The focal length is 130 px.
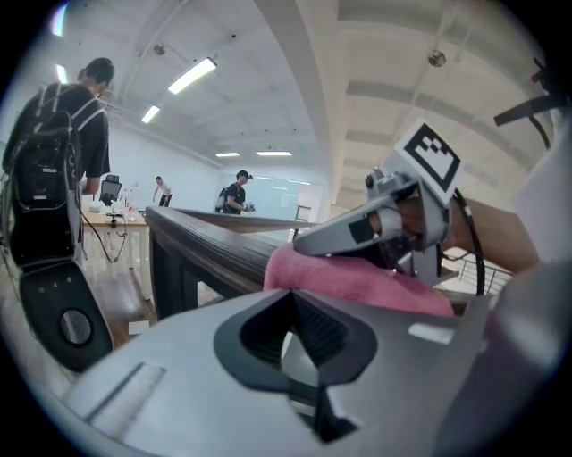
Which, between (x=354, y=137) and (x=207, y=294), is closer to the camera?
(x=207, y=294)

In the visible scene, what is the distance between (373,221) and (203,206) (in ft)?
21.733

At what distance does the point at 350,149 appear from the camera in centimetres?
370.9

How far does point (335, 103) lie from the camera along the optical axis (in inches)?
50.21

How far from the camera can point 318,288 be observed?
0.119 metres

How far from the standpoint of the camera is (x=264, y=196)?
512.2 cm

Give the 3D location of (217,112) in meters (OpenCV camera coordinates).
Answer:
(-2.075, -3.228, 3.091)

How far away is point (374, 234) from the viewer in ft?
0.373

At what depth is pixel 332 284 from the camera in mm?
117

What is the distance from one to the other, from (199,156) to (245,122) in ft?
8.620

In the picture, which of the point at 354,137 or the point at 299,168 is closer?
the point at 354,137

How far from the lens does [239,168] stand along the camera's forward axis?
567.8 centimetres

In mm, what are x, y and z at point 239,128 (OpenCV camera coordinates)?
(-1598, -3136, 3853)

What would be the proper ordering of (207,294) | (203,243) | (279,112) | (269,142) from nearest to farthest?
(203,243) → (207,294) → (279,112) → (269,142)

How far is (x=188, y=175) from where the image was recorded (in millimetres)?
4546

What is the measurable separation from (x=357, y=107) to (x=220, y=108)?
3549 millimetres

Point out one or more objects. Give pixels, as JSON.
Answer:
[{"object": "backpack", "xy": [54, 161]}]

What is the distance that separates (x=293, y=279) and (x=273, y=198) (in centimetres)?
501.4
